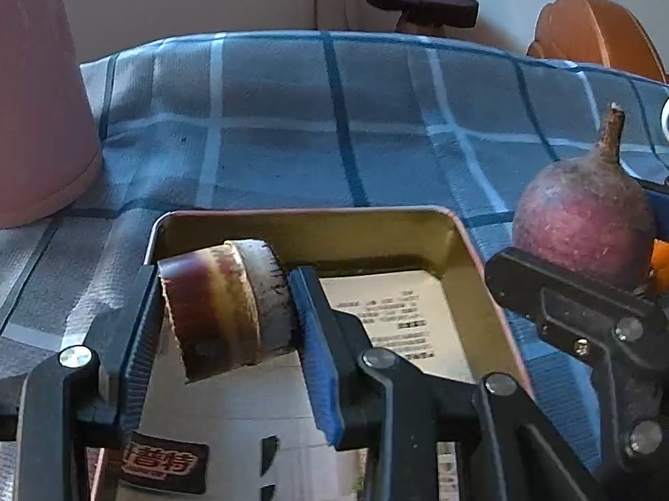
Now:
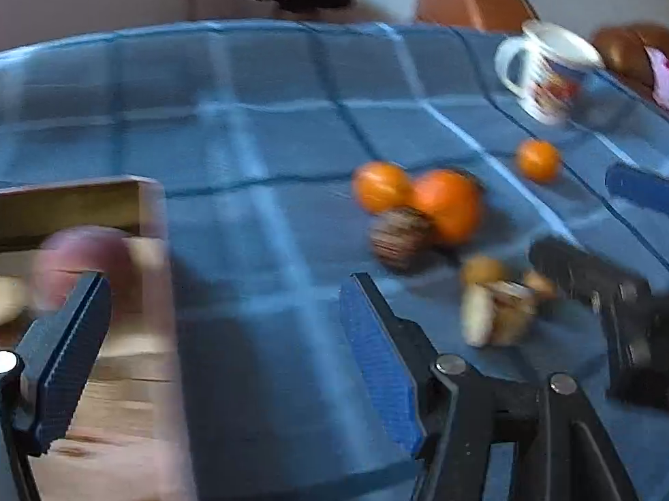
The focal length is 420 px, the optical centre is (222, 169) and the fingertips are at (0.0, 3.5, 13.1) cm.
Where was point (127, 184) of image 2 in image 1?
[428, 214]
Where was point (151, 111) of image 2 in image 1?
[372, 124]
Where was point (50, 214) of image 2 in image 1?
[326, 238]
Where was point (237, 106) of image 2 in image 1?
[458, 130]
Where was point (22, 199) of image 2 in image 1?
[302, 219]
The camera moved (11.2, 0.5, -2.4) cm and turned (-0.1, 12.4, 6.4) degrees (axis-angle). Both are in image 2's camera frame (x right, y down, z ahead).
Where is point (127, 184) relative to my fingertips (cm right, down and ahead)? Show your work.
Same point in image 1: (428, 214)
Lens distortion: too large to triangulate
Depth by eye ≈ 23.0 cm
Right of the camera = (x − centre x) × depth ÷ focal length = (127 − 222) × 23.0 ÷ 420 = -5.2 cm
Down from the camera = (y − centre y) × depth ÷ focal length = (184 − 169) × 23.0 ÷ 420 = 0.8 cm
Offset = (right, down, depth) − fingertips = (-5.2, 0.8, 23.0) − (0.0, 3.5, 13.1) = (-5.2, -2.7, 9.9) cm
Between the fingers? no
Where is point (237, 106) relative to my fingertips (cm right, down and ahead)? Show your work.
Same point in image 1: (458, 130)
Lens distortion: too large to triangulate
Depth by eye ≈ 37.7 cm
Right of the camera = (x − centre x) × depth ÷ focal length = (237 − 222) × 37.7 ÷ 420 = 1.3 cm
Down from the camera = (y − centre y) × depth ÷ focal length = (106 − 169) × 37.7 ÷ 420 = -5.7 cm
Offset = (right, down, depth) − fingertips = (1.3, -5.7, 37.7) − (0.0, 3.5, 13.1) = (1.3, -9.2, 24.6) cm
Between the fingers? no
